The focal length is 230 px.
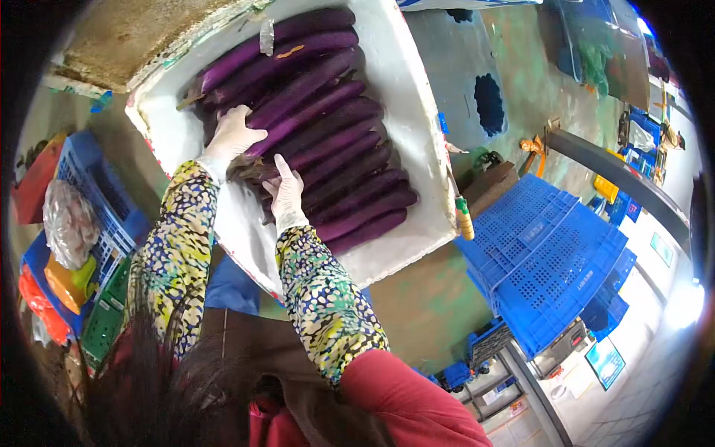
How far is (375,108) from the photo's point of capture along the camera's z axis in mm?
515

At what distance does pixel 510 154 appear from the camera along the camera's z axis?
99.4 centimetres

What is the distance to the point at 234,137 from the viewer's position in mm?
301

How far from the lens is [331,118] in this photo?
44.4cm

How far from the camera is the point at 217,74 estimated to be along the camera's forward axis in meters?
0.281

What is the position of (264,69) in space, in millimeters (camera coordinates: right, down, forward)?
(-169, -282, 310)

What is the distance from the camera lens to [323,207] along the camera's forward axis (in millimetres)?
562

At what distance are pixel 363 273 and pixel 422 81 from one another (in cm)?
42.0

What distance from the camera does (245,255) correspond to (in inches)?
15.57

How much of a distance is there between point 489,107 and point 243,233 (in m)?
0.903

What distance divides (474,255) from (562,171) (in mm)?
1321

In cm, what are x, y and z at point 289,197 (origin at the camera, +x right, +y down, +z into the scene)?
(-12.7, -5.5, 40.4)

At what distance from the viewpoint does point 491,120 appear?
0.712 metres

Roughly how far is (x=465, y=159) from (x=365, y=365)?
975mm

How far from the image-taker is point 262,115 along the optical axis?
0.356m

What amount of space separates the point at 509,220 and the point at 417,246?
565 mm

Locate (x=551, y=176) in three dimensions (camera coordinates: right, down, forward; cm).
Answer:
(145.4, -38.0, 123.5)
